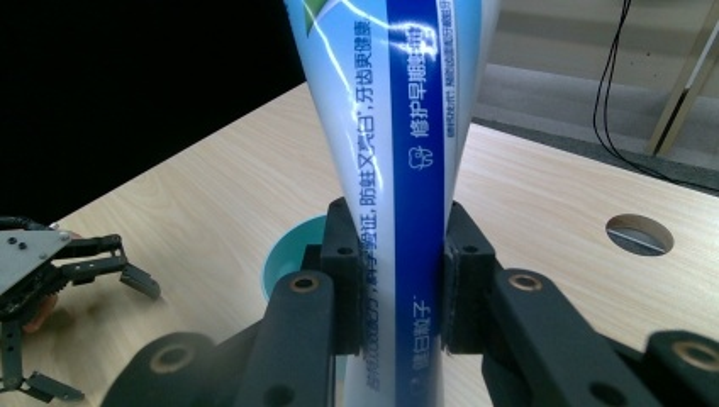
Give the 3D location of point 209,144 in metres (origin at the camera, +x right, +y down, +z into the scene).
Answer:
(-0.230, -0.089, 0.567)

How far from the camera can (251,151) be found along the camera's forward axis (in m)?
0.53

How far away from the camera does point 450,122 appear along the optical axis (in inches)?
3.05

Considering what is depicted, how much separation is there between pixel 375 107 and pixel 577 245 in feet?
1.05

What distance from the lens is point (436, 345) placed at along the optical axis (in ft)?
0.29

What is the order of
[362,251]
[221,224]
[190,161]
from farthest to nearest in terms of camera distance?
1. [190,161]
2. [221,224]
3. [362,251]

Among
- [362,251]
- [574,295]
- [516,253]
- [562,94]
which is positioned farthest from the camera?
[562,94]

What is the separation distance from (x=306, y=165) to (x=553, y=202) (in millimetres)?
293

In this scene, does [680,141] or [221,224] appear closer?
[221,224]

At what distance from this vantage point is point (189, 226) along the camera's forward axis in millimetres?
434

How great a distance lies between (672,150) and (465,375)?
140.2cm

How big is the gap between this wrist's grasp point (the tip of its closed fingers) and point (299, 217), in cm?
31.1

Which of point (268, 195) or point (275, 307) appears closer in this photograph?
point (275, 307)

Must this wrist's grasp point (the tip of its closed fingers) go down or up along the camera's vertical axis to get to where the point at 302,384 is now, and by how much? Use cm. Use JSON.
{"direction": "down", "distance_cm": 1.7}

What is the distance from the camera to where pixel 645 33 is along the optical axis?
1070mm

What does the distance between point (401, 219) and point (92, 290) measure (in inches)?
16.94

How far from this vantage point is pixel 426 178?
79mm

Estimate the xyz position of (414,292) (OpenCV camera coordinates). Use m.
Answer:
(0.013, 0.020, 0.084)

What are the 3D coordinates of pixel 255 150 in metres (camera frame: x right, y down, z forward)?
(-0.149, -0.076, 0.531)

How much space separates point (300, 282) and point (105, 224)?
500 mm

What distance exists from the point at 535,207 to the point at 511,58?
4.057 feet

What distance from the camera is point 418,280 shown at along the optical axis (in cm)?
8.4

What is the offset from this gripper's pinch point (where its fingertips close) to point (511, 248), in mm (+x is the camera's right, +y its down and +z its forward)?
(131, 35, 224)

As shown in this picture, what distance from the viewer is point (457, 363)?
0.890 ft

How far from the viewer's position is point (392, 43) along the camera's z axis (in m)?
0.07

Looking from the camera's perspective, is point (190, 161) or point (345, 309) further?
point (190, 161)

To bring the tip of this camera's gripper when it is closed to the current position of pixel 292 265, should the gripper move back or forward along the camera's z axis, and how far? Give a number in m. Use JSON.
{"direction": "forward", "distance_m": 0.152}
